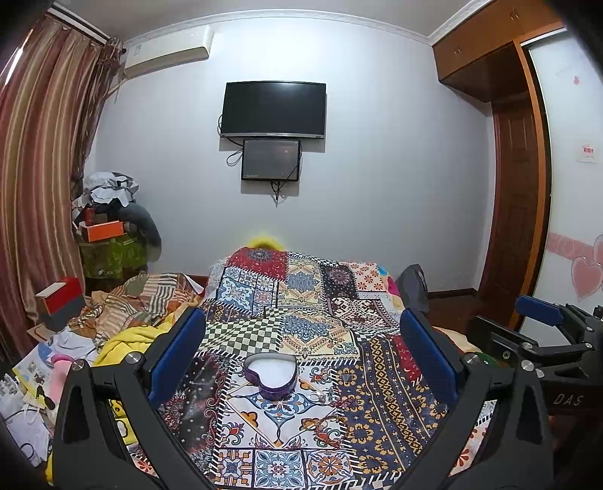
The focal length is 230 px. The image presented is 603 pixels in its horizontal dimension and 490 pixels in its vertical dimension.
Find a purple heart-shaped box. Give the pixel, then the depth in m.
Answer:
[270,375], 0.364 m

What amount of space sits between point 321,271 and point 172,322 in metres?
0.622

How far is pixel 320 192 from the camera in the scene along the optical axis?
1.639m

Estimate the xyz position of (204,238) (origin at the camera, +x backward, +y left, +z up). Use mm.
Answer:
(-1663, 743, 32)

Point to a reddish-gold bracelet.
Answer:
(320, 422)

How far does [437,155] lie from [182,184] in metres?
2.065

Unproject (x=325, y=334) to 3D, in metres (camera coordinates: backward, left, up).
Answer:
(-0.501, -0.053, -0.210)

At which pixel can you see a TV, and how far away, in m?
(273, 109), 1.413 m

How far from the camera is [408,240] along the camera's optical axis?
1771 millimetres

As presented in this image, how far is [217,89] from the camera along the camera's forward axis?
1.400m

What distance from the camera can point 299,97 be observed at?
140.2cm

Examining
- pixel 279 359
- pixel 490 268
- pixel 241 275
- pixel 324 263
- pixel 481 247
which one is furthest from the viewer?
pixel 481 247

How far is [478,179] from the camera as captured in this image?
1.678 m

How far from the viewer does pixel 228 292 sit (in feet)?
2.425

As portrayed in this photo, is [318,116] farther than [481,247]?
No

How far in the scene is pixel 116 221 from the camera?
1.179m

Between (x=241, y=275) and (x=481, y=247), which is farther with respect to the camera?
(x=481, y=247)

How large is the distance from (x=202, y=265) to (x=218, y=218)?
1.347ft

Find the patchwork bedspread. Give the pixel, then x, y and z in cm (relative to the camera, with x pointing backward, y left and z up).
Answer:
(377, 377), at (-39.8, -15.3, -27.4)

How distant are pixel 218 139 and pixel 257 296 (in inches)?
49.74

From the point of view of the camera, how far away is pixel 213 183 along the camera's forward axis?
157.3 centimetres
